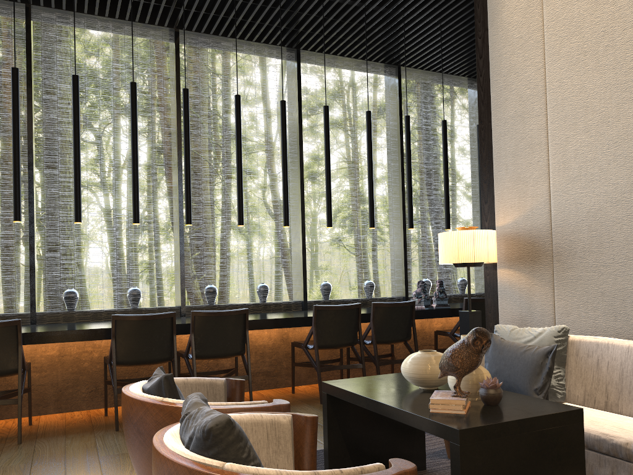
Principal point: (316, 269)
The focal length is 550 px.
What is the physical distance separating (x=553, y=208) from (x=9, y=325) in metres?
3.60

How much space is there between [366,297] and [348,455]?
468cm

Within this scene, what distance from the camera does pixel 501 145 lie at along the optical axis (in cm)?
373

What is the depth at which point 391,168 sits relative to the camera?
293 inches

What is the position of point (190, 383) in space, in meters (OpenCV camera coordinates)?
(-0.60, 0.54, 2.61)

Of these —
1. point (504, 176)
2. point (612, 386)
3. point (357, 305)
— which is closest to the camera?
point (612, 386)

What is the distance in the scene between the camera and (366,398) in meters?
2.32

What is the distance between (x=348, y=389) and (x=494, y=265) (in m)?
1.79

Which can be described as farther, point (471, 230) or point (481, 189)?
point (481, 189)

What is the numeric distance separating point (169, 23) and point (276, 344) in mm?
3804

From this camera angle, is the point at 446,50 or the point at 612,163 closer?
the point at 612,163

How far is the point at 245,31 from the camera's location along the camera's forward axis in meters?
6.46

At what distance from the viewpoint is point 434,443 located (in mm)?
3365

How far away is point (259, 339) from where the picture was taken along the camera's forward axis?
5246 mm

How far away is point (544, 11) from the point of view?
338 cm

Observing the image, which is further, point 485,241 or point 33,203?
point 33,203

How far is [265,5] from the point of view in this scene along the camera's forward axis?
229 inches

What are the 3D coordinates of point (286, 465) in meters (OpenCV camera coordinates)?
(-0.10, 0.66, 1.85)

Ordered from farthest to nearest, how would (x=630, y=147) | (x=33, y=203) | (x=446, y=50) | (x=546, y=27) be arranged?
(x=446, y=50) → (x=33, y=203) → (x=546, y=27) → (x=630, y=147)

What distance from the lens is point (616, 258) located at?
2.96 metres

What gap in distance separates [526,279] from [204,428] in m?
2.77

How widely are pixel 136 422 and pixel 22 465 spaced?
1.62 metres

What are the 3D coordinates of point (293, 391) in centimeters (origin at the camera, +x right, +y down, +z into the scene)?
(-21, 112, 503)
